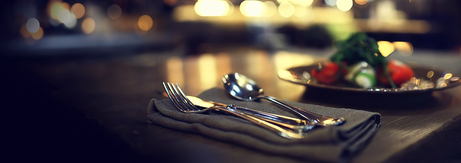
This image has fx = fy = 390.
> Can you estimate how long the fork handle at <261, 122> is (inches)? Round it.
about 4 in
